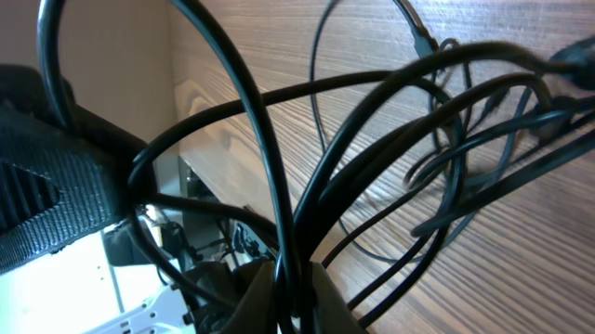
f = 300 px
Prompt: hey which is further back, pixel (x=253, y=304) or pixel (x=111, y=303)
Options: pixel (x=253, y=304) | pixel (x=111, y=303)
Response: pixel (x=111, y=303)

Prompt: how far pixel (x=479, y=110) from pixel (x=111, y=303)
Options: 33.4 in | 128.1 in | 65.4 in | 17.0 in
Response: 128.1 in

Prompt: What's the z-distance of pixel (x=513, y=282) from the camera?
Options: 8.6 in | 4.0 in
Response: 8.6 in

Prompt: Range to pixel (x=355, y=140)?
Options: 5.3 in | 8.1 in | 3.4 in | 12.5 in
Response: 12.5 in

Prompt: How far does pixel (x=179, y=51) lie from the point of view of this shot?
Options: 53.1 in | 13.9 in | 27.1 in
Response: 27.1 in

